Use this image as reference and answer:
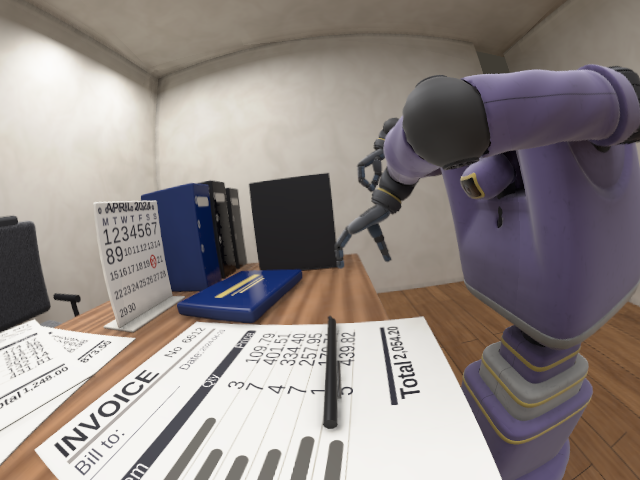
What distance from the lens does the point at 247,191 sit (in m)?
2.578

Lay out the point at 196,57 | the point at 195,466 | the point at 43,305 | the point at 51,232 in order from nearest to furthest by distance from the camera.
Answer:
1. the point at 195,466
2. the point at 43,305
3. the point at 51,232
4. the point at 196,57

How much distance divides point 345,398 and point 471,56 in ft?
11.991

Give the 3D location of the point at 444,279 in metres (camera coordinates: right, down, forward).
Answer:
(1.397, 0.443, 2.600)

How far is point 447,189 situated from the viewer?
0.565m

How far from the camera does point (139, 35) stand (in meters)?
1.491

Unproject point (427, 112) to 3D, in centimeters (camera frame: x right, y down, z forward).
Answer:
(9.0, -10.7, 18.2)

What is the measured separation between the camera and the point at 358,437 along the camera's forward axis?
202mm

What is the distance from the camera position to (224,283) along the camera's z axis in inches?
28.66

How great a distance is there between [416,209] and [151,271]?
2.445 meters

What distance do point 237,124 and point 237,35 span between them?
3.483 ft

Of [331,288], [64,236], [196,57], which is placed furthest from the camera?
[196,57]

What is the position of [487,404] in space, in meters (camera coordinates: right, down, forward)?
(0.421, 0.414, 0.447)

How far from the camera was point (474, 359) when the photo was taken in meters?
1.235

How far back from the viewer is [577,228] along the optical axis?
0.700ft

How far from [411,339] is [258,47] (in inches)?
127.32

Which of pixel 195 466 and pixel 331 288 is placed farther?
pixel 331 288

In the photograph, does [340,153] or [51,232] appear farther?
[340,153]

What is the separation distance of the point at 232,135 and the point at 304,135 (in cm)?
79.6

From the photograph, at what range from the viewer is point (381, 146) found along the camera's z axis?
0.683 metres

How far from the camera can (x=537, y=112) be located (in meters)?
0.150

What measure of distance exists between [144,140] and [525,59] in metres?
4.796

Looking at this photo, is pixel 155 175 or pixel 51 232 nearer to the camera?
pixel 51 232
